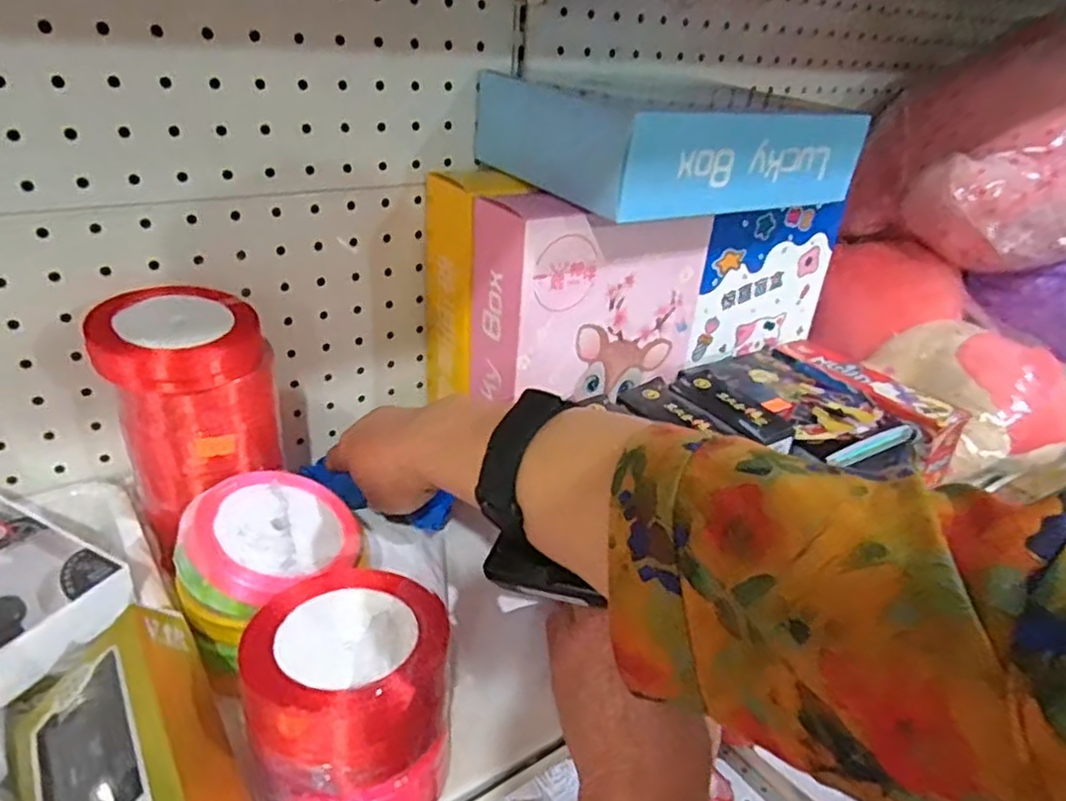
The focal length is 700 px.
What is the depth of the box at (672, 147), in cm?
48.7
